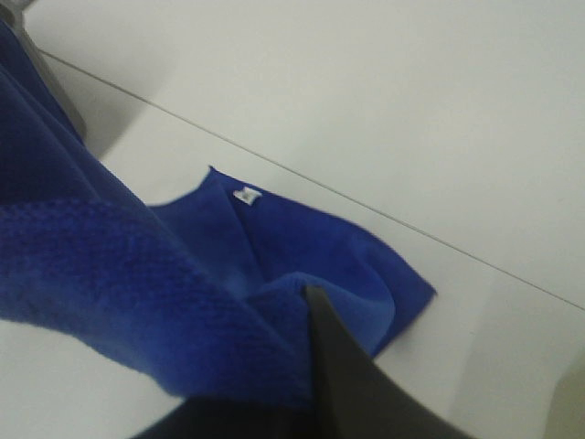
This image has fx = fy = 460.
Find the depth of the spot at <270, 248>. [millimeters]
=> 550 millimeters.
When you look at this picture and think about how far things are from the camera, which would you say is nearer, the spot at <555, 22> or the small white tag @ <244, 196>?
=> The small white tag @ <244, 196>.
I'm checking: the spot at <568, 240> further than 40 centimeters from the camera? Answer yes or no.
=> Yes.
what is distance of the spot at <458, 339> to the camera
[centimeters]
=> 51.2 centimeters.
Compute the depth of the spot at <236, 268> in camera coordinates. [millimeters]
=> 533 millimeters.
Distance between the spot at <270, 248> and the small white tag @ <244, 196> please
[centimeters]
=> 7.8 centimeters.
